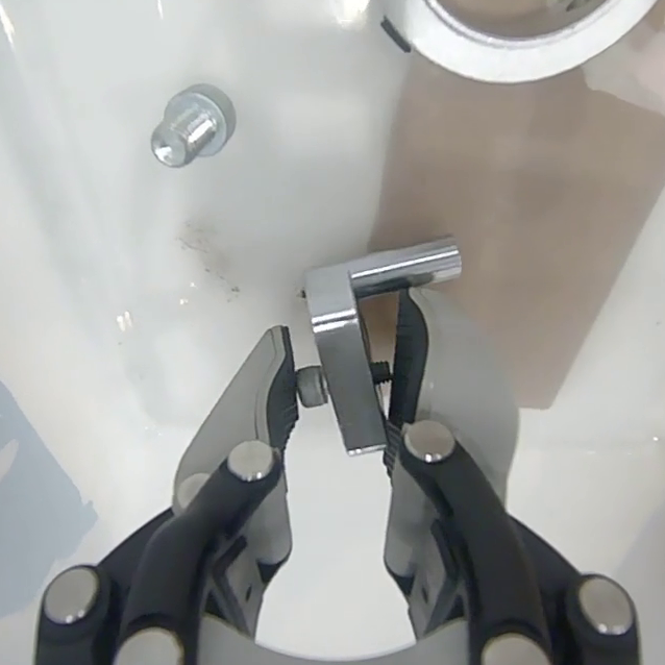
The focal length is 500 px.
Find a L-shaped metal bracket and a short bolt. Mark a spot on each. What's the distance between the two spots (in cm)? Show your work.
L-shaped metal bracket: at (343, 349), depth ≈ 10.9 cm
Short bolt: at (193, 123), depth ≈ 9.2 cm
Offset in the image plane ≈ 5.2 cm
Depth offset = 10.9 − 9.2 = 1.7 cm
Distance = √(offset in the image plane² + depth offset²) = √(5.2² + 1.7²) = 5.5 cm
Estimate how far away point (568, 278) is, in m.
0.12
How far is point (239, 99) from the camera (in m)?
0.10
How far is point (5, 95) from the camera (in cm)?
9.6
